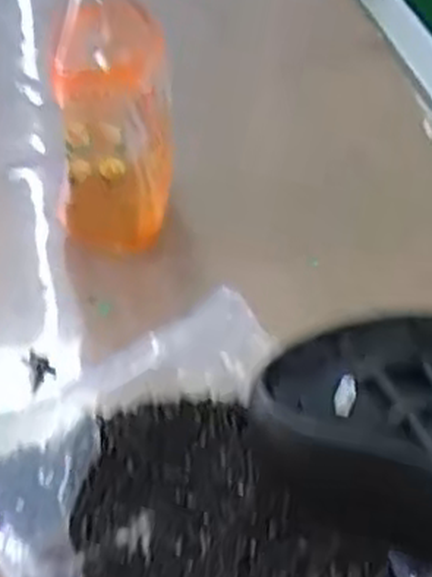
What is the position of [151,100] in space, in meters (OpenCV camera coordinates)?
(-0.043, -0.119, 0.597)

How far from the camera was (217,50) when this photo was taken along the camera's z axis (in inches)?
48.99

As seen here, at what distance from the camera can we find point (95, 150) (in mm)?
580

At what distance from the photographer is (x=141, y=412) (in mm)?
534

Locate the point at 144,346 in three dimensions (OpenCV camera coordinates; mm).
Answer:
(-41, 33, 512)

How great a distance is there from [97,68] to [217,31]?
2.136 feet

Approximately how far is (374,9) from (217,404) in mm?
538

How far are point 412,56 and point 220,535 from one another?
0.559 m

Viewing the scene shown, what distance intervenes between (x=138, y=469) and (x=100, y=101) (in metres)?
0.230

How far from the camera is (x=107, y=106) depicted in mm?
572

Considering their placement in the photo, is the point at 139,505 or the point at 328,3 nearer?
the point at 139,505

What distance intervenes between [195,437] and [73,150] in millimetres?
202

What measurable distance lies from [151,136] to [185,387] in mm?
176

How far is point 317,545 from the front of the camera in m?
0.464

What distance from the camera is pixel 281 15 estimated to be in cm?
108.2

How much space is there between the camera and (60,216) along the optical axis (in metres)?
0.638

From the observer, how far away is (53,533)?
0.449 meters

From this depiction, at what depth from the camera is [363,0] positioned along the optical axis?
3.108ft

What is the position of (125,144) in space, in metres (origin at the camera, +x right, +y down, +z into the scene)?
(-0.059, -0.091, 0.590)
